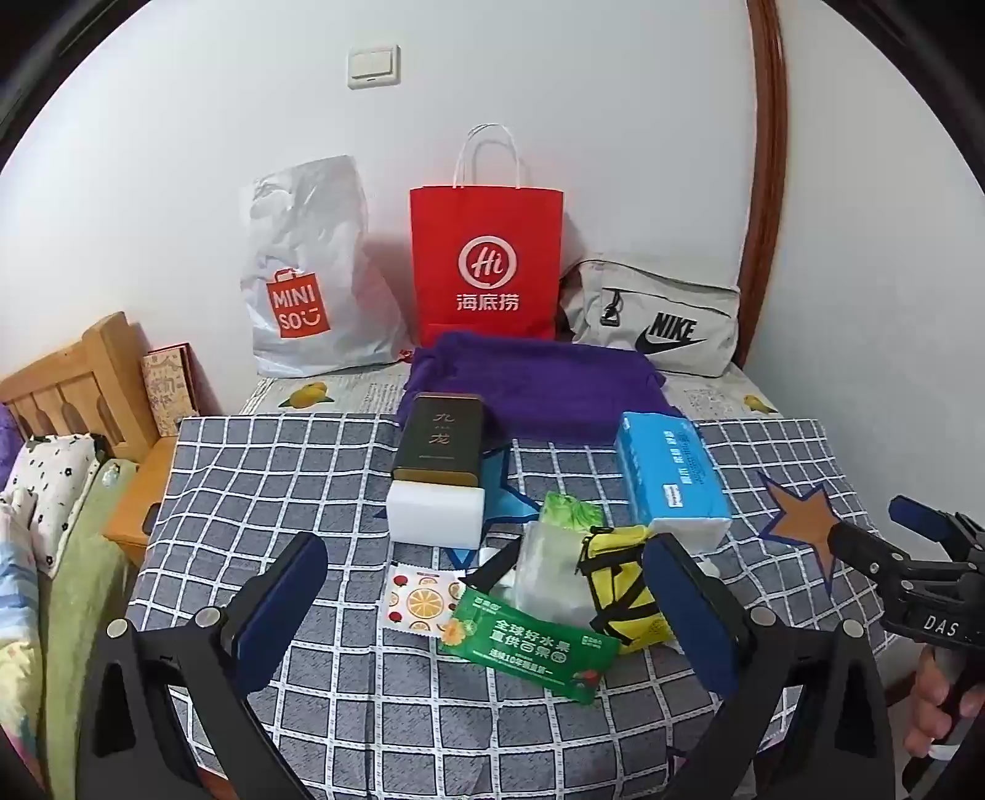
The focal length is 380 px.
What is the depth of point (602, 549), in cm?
27.2
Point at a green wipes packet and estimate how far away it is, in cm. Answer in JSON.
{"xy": [566, 660], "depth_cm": 23.3}
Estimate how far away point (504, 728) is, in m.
0.198
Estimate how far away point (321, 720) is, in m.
0.193
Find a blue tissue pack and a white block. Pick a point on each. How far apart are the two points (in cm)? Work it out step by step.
Blue tissue pack: at (671, 482), depth ≈ 31.7 cm
White block: at (436, 515), depth ≈ 30.4 cm
Offset across the image ≈ 21.3 cm
Depth offset = 31.7 − 30.4 = 1.3 cm
Total distance = √(offset across the image² + depth offset²) = √(21.3² + 1.3²) = 21.3 cm
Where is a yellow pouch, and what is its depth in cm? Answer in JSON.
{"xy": [631, 618], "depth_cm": 24.4}
